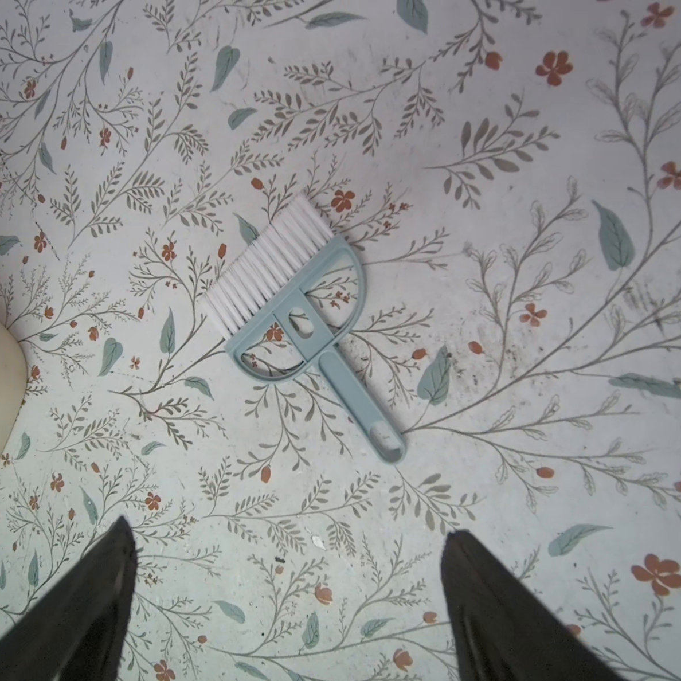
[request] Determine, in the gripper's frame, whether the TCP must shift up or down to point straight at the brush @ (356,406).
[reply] Down.
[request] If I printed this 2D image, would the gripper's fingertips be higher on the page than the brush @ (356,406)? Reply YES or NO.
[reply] NO.
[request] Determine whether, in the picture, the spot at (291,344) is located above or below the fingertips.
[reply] Above.
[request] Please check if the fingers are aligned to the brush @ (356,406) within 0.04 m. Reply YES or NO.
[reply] NO
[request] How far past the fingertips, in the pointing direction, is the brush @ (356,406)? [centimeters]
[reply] Approx. 13.6 cm.
